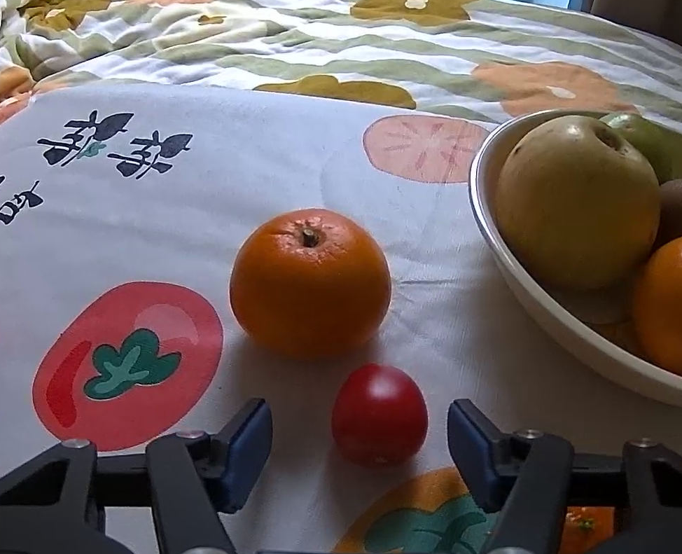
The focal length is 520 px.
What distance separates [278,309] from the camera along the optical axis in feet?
0.58

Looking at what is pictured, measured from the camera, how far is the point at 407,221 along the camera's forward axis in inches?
10.02

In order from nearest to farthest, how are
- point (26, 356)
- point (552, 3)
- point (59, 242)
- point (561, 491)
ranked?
point (561, 491) → point (26, 356) → point (59, 242) → point (552, 3)

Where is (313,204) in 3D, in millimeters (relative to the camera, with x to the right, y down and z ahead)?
(-14, -37, 266)

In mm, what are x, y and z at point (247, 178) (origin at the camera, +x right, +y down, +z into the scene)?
(-52, -54, 283)

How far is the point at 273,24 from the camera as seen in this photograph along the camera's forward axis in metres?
0.99

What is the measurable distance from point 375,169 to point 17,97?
91.4cm

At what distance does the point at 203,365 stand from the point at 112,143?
0.20 m

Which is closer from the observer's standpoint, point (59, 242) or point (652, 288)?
point (652, 288)

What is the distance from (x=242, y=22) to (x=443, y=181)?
2.948 ft

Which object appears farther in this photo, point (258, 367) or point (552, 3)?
point (552, 3)

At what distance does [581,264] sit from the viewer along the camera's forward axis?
187 mm

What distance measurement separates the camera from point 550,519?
65 millimetres

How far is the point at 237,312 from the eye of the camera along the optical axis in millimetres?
189

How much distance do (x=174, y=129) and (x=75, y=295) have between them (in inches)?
5.94

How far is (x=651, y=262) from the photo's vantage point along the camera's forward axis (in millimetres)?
174

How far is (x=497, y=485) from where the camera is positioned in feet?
0.30

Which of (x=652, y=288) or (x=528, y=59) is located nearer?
(x=652, y=288)

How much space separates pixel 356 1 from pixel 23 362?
113.3 cm

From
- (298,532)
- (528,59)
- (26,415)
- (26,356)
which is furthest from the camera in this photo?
(528,59)

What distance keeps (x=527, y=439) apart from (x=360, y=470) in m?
0.08

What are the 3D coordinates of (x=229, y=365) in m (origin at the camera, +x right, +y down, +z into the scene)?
(-0.043, 0.034, 0.196)

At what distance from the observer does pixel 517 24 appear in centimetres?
97.0
